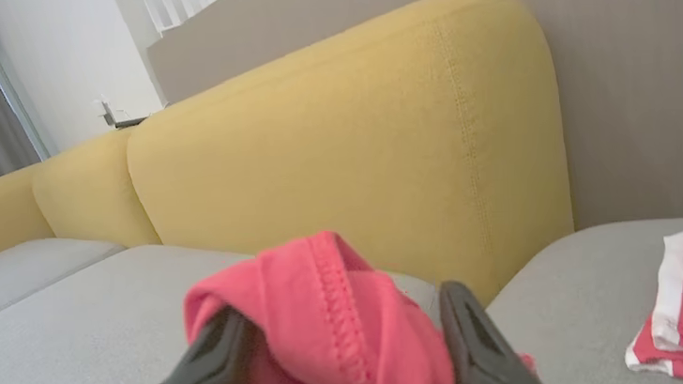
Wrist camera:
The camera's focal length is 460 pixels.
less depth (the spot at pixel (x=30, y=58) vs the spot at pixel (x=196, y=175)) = The spot at pixel (x=196, y=175)
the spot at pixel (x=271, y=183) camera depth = 89.5cm
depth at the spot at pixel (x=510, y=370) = 7.4cm
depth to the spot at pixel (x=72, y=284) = 108.9cm
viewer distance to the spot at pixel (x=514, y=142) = 64.8cm
